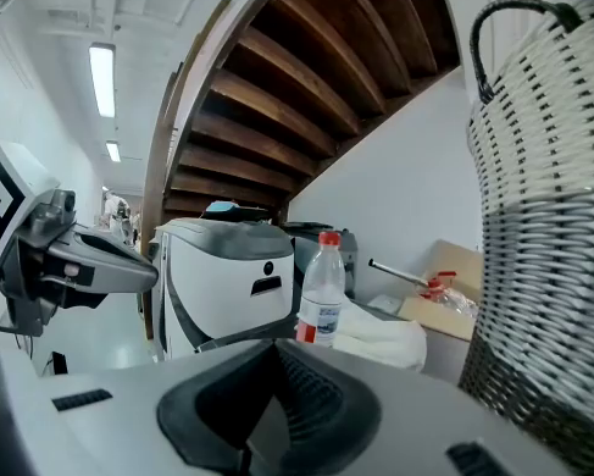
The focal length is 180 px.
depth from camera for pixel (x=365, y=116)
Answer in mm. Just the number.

1359

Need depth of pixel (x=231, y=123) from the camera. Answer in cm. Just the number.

107.2

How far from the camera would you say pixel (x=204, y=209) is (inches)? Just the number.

62.5

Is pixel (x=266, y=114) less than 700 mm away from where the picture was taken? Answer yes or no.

no

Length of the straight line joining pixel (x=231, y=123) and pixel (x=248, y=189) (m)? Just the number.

0.711

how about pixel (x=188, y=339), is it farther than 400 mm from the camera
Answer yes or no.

yes

